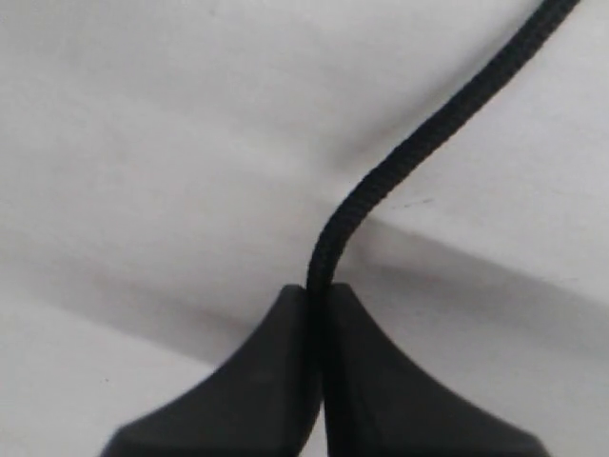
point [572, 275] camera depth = 5.3in.
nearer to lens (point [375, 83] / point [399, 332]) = Point [375, 83].
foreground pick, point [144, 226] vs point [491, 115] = Point [491, 115].
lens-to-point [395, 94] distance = 5.0in.
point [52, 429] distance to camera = 7.1in.
